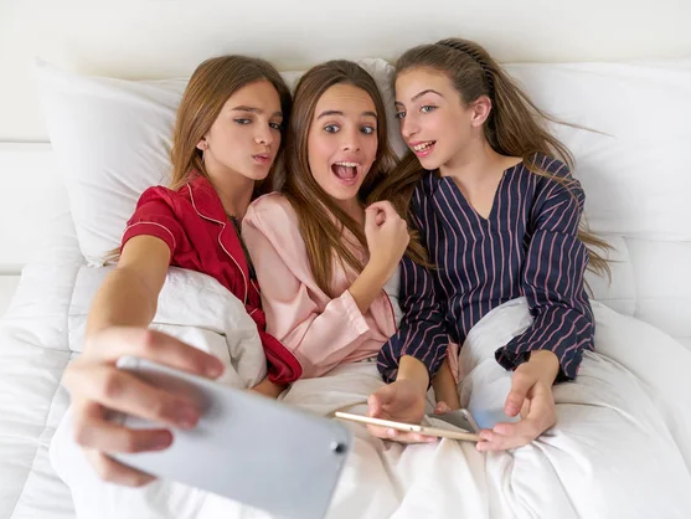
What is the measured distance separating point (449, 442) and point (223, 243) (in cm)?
52

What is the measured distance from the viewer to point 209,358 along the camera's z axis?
61cm

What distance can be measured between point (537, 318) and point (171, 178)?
2.50ft

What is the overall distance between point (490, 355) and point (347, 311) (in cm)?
27

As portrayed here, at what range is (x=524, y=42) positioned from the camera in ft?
4.97

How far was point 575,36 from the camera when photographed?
4.98 feet

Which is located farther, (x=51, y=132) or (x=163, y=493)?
(x=51, y=132)

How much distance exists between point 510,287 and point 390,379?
0.30 m

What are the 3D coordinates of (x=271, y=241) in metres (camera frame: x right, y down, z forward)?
(-0.14, -0.03, 1.26)

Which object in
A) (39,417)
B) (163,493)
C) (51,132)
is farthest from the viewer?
(51,132)

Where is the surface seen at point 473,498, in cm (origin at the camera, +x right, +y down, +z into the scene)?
(17, 32, 91)

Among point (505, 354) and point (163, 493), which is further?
point (505, 354)

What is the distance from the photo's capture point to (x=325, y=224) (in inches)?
51.9

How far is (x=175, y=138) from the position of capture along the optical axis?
1344mm

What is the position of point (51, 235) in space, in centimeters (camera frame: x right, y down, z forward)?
(-63, -5, 145)

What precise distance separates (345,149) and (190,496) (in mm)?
672

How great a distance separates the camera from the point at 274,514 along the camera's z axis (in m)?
0.63

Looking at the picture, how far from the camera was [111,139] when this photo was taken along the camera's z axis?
4.47 ft

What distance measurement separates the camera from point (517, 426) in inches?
38.7

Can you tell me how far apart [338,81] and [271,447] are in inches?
34.9

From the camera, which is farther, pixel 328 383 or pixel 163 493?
pixel 328 383

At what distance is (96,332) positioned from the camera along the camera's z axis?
2.14 ft

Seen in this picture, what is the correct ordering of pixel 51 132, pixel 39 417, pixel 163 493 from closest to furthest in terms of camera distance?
pixel 163 493 → pixel 39 417 → pixel 51 132
